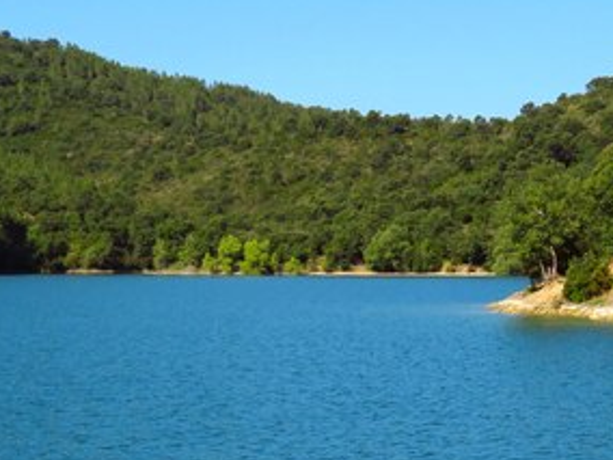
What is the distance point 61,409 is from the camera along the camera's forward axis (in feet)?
192

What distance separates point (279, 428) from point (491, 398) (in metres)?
15.4

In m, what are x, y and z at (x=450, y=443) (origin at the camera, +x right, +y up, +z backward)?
(5.86, -8.78, -49.82)

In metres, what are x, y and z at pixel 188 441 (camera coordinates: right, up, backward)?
(-4.84, -8.71, -49.41)

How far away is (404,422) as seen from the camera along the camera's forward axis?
5614cm

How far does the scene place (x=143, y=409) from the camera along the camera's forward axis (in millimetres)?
59062

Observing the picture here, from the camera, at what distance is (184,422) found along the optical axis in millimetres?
54937

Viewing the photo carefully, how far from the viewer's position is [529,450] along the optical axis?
48.4 meters

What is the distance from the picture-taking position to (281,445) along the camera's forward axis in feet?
160

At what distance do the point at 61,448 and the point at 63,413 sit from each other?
9.91 meters

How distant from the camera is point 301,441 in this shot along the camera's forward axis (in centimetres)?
5009

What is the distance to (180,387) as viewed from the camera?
224ft

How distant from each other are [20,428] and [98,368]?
26751 millimetres

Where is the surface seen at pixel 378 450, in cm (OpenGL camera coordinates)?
(286, -877, -4816)

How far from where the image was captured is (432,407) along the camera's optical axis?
61.4 m

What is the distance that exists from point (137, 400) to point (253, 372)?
649 inches

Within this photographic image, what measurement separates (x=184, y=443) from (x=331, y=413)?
11.9 metres

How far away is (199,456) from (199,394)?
19668 mm
